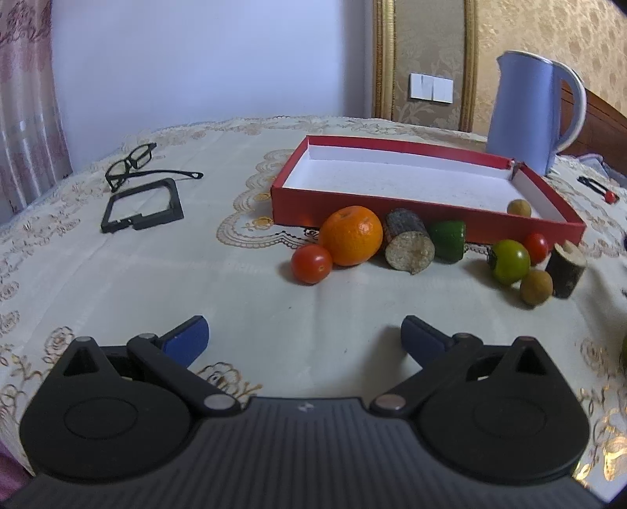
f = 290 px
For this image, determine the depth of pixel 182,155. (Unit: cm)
45.5 centimeters
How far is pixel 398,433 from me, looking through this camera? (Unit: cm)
4.8 centimeters
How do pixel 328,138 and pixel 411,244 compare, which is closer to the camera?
pixel 411,244
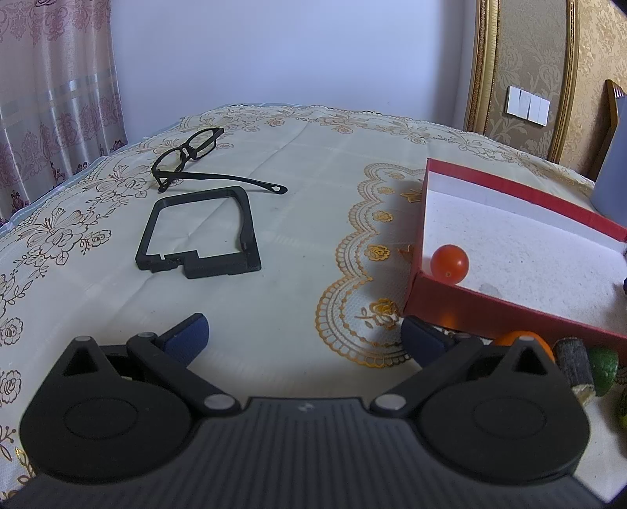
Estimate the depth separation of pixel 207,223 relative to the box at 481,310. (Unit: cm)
10.2 centimeters
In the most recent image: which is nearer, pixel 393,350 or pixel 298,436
pixel 298,436
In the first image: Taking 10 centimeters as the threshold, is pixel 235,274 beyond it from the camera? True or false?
true
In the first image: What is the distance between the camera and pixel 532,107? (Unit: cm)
35.7 centimeters
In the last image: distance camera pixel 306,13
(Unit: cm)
66.3 centimeters
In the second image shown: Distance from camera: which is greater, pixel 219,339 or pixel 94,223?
pixel 94,223
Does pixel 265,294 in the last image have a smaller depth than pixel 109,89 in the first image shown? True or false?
true
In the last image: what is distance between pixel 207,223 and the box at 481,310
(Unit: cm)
21.0 centimeters
